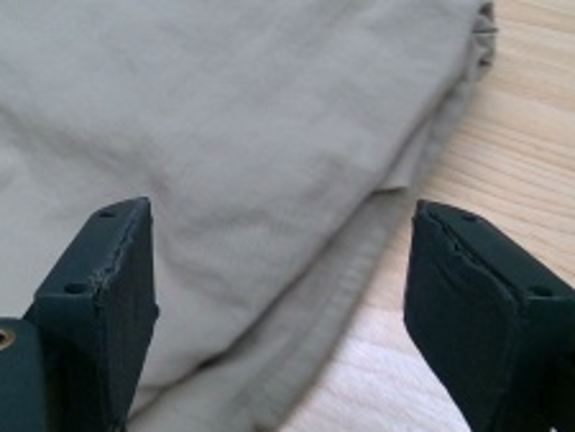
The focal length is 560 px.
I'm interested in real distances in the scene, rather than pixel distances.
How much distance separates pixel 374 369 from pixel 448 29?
0.367ft

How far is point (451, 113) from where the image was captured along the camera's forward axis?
19.0 cm

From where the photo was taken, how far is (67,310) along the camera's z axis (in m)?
0.066

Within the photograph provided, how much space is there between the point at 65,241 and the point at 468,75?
0.474ft

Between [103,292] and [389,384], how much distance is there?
0.111 meters

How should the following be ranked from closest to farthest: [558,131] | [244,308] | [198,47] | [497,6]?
[244,308] → [198,47] → [558,131] → [497,6]

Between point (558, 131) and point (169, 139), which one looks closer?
point (169, 139)

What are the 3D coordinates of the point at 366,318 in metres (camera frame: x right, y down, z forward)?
(0.024, 0.031, 0.172)

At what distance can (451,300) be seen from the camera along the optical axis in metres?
0.088

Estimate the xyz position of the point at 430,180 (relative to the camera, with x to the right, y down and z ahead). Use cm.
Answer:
(5.1, -1.3, 20.8)

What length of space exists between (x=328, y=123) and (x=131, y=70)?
0.225 feet

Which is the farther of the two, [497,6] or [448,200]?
[497,6]

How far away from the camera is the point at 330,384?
0.521 ft

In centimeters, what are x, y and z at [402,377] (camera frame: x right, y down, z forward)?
(3.2, 4.6, 16.0)

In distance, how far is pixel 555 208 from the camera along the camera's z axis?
198 millimetres

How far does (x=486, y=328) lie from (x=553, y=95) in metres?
0.186

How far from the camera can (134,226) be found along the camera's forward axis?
8.6cm

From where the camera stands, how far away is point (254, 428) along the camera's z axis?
0.483ft

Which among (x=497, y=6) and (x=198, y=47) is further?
(x=497, y=6)

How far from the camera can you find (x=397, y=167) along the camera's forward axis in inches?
6.74

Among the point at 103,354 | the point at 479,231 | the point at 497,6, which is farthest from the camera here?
the point at 497,6

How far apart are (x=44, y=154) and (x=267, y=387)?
0.108 m

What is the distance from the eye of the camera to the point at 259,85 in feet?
0.577
